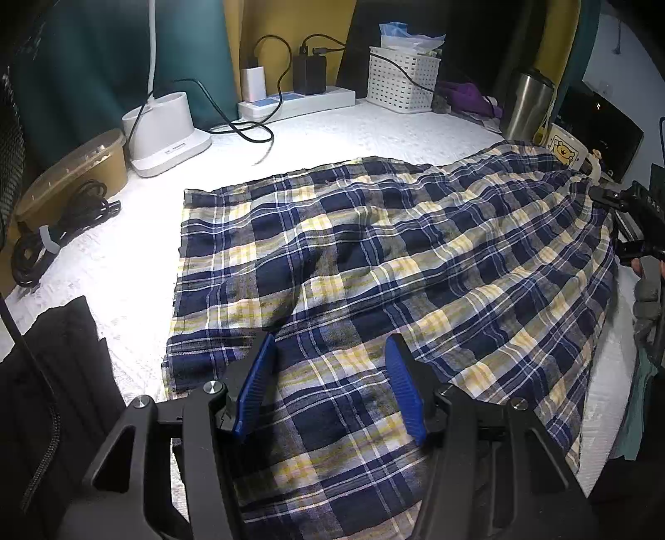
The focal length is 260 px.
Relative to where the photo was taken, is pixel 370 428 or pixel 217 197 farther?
pixel 217 197

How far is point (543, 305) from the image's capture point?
13.5 cm

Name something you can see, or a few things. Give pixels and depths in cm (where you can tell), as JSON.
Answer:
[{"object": "black jacket", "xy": [80, 388]}, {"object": "brown lidded container", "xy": [75, 175]}, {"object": "white basket", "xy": [403, 79], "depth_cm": 31.1}, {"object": "white textured table cover", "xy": [333, 129], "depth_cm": 29.8}]

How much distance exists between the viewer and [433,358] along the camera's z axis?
4.67 inches

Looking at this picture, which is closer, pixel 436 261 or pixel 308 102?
pixel 436 261

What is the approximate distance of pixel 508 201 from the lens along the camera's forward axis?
0.186 m

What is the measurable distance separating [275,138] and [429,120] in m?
0.265

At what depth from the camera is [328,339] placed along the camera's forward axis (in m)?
0.122

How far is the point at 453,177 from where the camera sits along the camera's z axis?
21.0 centimetres

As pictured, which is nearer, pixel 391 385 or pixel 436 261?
pixel 391 385

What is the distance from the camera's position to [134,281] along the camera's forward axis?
0.463 feet

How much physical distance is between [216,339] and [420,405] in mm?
94

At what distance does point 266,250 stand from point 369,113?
0.338 m

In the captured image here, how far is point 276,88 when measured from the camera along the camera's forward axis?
12.65 inches

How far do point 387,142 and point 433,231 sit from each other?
17.7 cm

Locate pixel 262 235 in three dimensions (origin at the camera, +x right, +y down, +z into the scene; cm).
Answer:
(-4.2, -2.4, 15.1)

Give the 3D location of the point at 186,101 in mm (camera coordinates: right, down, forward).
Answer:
(-186, -225, 233)

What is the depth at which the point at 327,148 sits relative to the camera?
261 mm
